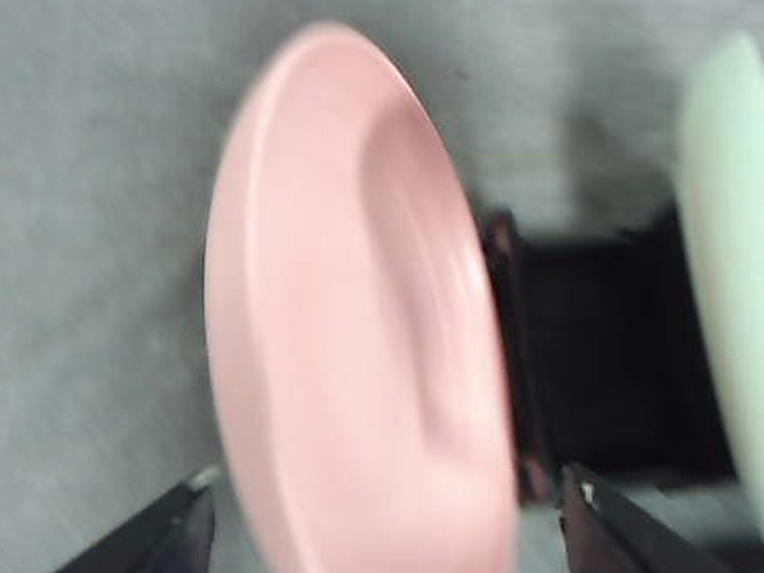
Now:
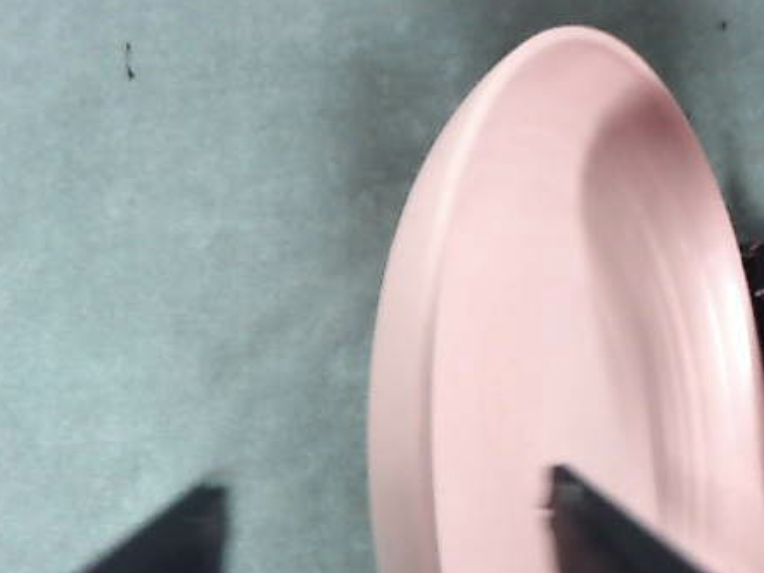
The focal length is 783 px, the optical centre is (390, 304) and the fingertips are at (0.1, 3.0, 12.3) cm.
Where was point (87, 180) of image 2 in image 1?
out of view
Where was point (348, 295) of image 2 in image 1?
[161, 275]
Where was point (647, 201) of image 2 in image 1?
[408, 188]
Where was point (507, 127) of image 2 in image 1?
[297, 110]
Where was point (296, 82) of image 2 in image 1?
[114, 90]
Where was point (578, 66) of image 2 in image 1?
[349, 66]
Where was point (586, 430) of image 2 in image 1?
[370, 378]
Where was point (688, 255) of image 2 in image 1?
[440, 234]
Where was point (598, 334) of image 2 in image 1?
[374, 292]
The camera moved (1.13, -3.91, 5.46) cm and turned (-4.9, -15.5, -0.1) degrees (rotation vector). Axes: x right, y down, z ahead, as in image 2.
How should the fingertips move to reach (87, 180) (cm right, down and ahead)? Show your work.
In image 1: out of view, so can't triangulate
Depth: about 32.4 cm
Right of the camera = (x - centre x) * depth / focal length = (87 - 390) * 32.4 / 783 = -12.5 cm
Down from the camera = (y - centre y) * depth / focal length = (180 - 304) * 32.4 / 783 = -5.1 cm
From the fingertips = (right, down, depth) - fingertips = (-12.5, -5.1, 32.4) - (0.1, 3.0, 12.3) = (-12.6, -8.1, 20.1) cm
Between the fingers? no
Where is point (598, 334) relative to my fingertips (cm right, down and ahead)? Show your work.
In image 1: (374, 292)
Lens distortion: small
Corrected for the turn = (374, 292) rotated by (4.9, 15.5, 0.1) degrees = (591, 223)
Disparity in y = 223 - 334 = -111 px
Pixels from centre = 223 - 304 = -81 px
Depth = (focal length * move down - pixels from centre * move ahead) / disparity = (783 * (-3.91) - (-81) * 5.46) / (-111) = (-3061.53 - (-442.26)) / (-111) = -2619.27 / (-111) = 23.6 cm
Right of the camera = (x - centre x) * depth / focal length = (598 - 390) * 23.6 / 783 = 6.3 cm
Down from the camera = (y - centre y) * depth / focal length = (334 - 304) * 23.6 / 783 = 0.9 cm
From the fingertips = (right, down, depth) - fingertips = (6.3, 0.9, 23.6) - (0.1, 3.0, 12.3) = (6.2, -2.1, 11.3) cm
Between the fingers? no
